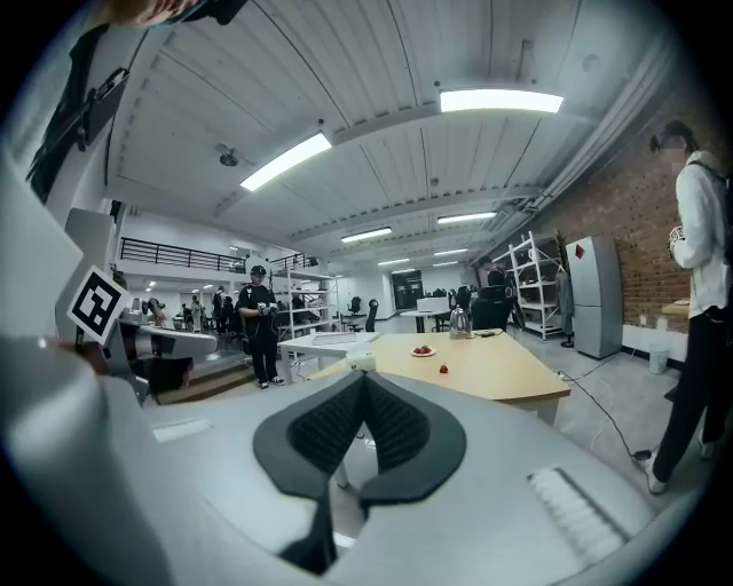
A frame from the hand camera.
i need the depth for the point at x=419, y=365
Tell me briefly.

77 cm, roughly.

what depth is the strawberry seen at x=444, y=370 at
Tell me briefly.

Around 64 cm.

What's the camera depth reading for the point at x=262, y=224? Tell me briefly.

Estimated at 329 cm.

